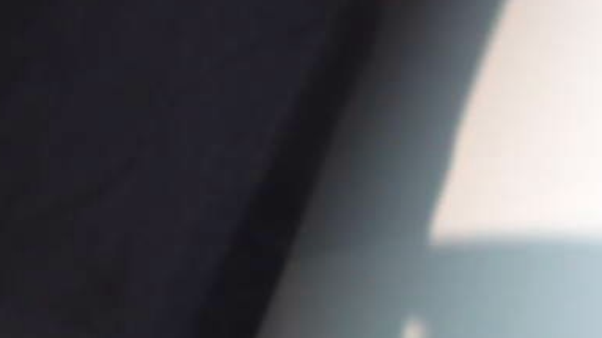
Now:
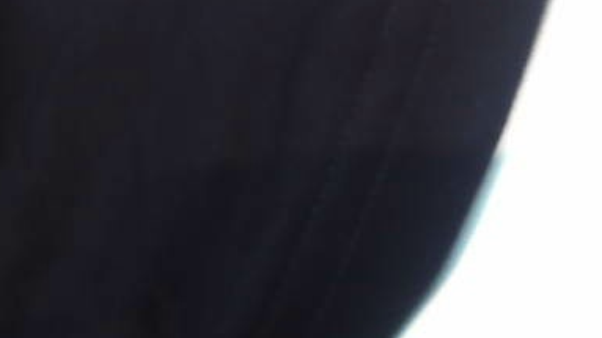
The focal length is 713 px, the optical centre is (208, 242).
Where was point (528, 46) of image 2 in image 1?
out of view
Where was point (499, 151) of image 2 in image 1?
out of view
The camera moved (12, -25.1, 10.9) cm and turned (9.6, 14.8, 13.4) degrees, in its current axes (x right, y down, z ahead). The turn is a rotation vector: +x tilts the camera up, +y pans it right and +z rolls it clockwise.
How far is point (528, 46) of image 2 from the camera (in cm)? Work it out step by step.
Match in image 1: out of view, so can't triangulate
Depth ≈ 10.8 cm
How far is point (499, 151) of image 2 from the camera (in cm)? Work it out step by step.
Match in image 1: out of view, so can't triangulate
Depth ≈ 10.7 cm
